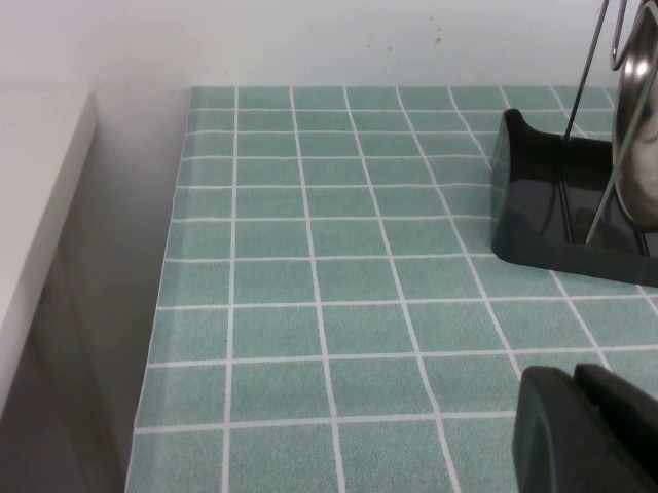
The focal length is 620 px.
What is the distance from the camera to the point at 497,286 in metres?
0.388

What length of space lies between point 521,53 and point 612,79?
0.318 feet

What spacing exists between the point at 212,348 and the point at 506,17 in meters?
0.427

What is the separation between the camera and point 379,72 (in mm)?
591

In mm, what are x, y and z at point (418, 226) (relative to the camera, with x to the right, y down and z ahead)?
(65, -20, 431)

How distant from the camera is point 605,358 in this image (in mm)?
349

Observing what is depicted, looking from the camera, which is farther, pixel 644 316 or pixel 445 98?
pixel 445 98

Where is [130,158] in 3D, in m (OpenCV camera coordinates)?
(-0.192, -0.095, 0.613)

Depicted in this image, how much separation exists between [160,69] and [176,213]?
0.656 feet

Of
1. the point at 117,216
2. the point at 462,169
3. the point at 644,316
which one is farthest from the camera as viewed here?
the point at 117,216

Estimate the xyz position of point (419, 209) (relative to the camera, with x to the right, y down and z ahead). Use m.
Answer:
(0.069, -0.033, 0.448)

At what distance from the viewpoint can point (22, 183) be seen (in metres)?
0.442

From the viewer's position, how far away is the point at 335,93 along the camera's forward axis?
23.11 inches

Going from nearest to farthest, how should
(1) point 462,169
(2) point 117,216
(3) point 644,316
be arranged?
(3) point 644,316 < (1) point 462,169 < (2) point 117,216

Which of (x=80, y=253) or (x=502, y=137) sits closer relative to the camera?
(x=502, y=137)

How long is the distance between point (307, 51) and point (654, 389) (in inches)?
15.73

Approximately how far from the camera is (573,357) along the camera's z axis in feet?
1.133

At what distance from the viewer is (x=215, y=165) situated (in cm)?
47.5

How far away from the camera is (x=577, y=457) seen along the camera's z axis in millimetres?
80

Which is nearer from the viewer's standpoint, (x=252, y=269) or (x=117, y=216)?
(x=252, y=269)

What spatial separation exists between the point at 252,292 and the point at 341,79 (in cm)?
29.8

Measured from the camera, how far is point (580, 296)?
0.388 meters

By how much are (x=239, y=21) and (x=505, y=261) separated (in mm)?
317
